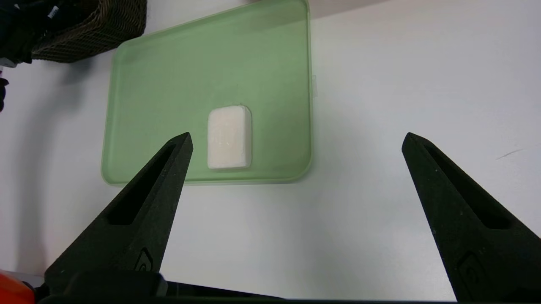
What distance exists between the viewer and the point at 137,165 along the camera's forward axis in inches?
18.22

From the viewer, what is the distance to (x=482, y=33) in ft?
0.984

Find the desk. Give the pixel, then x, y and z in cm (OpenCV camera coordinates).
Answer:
(359, 236), at (9.9, 9.5, 31.3)

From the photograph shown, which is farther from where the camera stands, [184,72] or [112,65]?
[112,65]

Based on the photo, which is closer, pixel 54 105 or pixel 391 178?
pixel 391 178

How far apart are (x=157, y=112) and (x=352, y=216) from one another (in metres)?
0.353

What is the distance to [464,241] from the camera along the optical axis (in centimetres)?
7.7

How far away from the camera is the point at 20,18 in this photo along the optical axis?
0.387m

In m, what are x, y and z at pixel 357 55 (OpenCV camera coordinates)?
(0.109, -0.126, 0.350)

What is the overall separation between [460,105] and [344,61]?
0.142 meters

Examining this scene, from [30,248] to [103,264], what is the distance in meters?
0.670

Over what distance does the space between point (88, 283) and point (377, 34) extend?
379 millimetres

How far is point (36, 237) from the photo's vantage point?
0.535 metres

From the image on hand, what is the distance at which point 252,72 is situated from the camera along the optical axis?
0.405 metres

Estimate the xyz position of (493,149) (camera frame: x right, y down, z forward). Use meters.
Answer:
(0.226, -0.005, 0.278)

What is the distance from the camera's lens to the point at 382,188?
313 millimetres

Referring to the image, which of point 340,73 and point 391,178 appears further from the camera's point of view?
point 340,73

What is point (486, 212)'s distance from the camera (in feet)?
0.261
